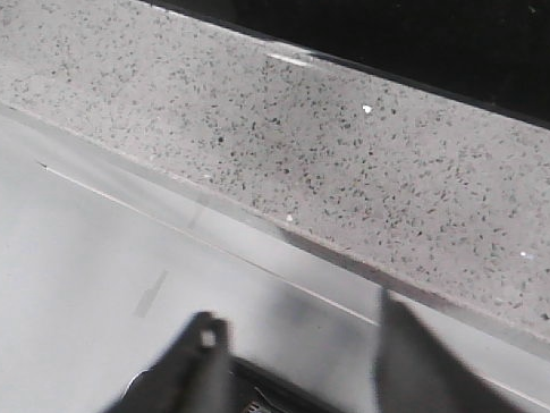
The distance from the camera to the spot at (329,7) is 285 mm.
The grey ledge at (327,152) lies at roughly 263 mm from the camera.
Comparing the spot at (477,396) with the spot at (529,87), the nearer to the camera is the spot at (477,396).
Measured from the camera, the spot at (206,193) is 272 mm away.
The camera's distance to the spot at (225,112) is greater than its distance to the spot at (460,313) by 51 mm.
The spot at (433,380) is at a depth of 83 mm.
